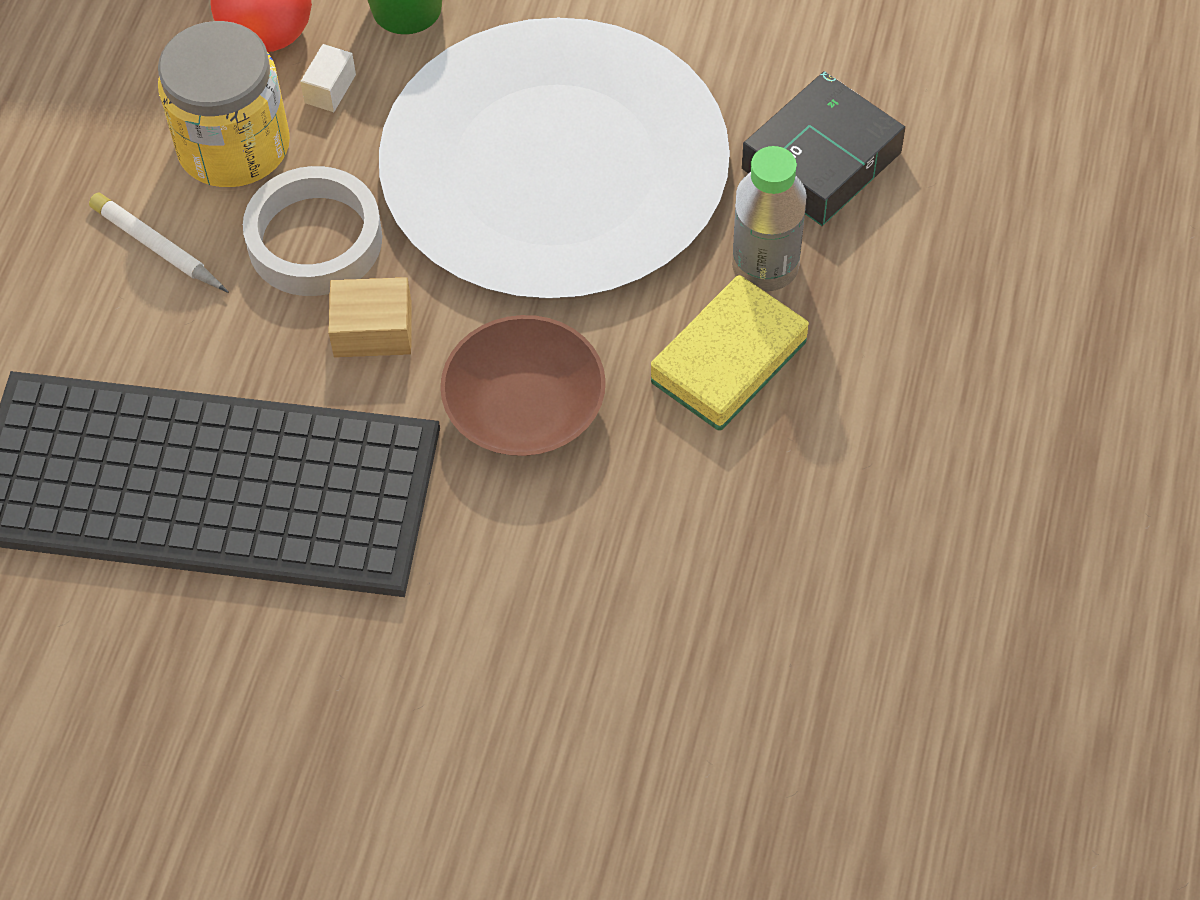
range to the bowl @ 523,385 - 155 centimeters
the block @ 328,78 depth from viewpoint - 166 centimeters
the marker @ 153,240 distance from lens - 161 centimeters
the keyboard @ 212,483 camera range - 151 centimeters
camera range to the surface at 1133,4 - 172 centimeters
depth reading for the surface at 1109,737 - 142 centimeters
